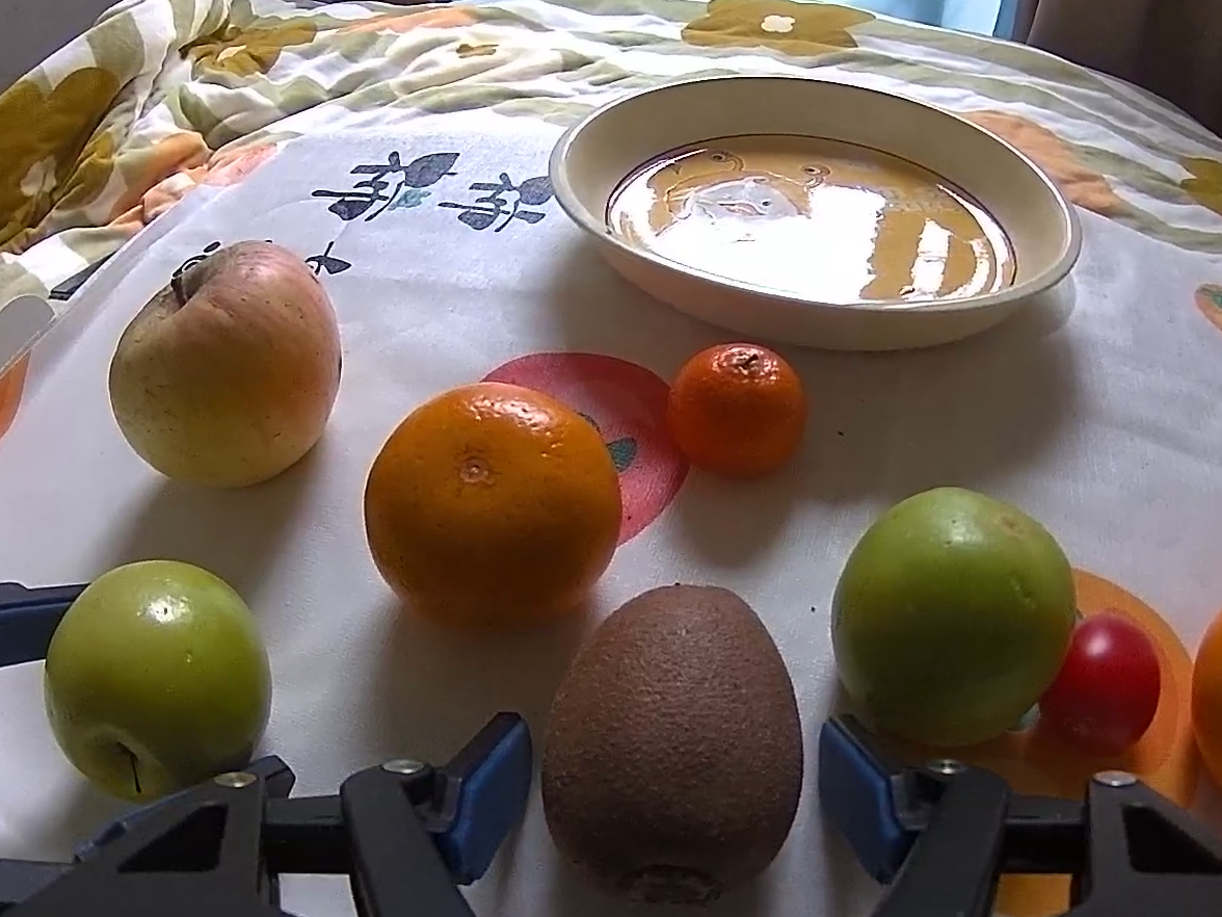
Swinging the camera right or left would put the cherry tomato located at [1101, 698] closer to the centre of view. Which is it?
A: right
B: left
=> A
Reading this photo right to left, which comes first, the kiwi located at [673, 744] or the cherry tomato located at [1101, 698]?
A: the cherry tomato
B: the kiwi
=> A
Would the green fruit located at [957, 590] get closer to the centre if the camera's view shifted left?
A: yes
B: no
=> B
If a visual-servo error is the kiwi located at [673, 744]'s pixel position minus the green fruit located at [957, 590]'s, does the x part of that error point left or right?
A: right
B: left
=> B
